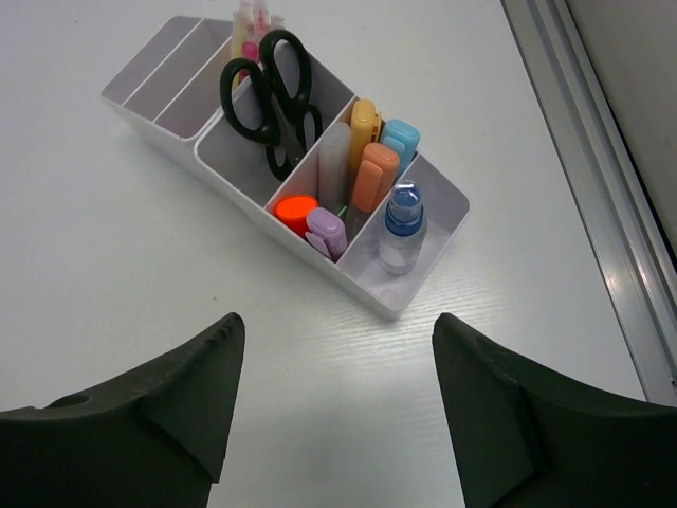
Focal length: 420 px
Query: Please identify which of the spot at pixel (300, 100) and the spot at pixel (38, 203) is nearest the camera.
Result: The spot at pixel (300, 100).
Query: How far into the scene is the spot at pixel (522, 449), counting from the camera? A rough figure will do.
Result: 8 cm.
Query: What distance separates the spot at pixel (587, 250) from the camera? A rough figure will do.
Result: 33 cm.
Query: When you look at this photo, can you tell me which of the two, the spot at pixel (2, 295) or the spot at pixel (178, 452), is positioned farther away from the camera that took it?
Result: The spot at pixel (2, 295).
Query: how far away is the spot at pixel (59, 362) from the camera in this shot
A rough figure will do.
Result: 34 cm.
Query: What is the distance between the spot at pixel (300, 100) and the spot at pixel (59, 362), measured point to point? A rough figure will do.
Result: 29 cm.
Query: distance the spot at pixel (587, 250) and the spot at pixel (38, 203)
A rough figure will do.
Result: 48 cm.
